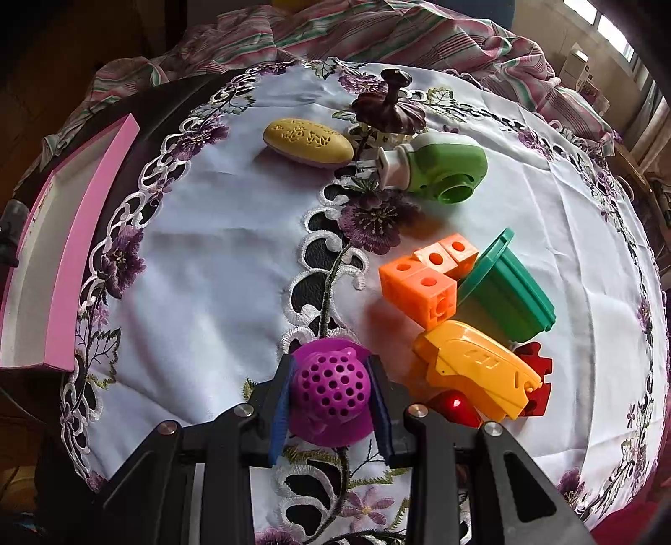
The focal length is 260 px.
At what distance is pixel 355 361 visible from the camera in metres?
0.10

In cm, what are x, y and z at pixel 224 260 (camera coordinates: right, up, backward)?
(-6.4, 2.0, -14.8)

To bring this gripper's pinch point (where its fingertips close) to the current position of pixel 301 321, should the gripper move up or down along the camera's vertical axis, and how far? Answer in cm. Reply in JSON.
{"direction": "up", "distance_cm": 2.1}

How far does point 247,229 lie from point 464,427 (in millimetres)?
157

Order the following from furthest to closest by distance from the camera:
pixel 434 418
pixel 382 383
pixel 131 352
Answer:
pixel 131 352, pixel 382 383, pixel 434 418

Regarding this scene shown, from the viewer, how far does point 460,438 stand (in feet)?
0.21

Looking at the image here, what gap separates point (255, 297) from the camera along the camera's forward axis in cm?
14.0

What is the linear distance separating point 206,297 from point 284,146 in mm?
120

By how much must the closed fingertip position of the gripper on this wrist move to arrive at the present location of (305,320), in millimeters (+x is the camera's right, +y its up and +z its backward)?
(-14, 22, -8)

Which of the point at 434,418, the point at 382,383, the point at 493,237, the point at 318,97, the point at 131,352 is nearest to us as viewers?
the point at 434,418

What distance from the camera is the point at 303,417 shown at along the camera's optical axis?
104mm

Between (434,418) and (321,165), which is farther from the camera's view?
(321,165)

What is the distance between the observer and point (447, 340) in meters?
0.11

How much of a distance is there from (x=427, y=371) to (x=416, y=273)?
0.173 ft

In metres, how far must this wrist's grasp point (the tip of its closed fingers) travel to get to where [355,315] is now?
0.03

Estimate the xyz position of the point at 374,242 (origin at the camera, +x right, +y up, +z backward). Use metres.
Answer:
(0.028, 0.031, -0.156)

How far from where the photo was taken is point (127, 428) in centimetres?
10.5

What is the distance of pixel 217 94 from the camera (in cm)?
23.0

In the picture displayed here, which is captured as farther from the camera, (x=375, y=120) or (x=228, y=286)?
(x=375, y=120)

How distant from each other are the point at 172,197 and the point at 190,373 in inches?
5.43

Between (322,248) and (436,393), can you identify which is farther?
(322,248)

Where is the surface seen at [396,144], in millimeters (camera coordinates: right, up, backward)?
(58, 129, -192)

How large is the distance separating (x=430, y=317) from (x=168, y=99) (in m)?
0.46

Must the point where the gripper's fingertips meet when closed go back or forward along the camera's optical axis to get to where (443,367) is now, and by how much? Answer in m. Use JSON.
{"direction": "back", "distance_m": 0.025}

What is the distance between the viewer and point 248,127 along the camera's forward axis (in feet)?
0.65

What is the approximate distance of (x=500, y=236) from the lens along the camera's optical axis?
0.408 ft

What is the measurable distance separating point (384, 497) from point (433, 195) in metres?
0.19
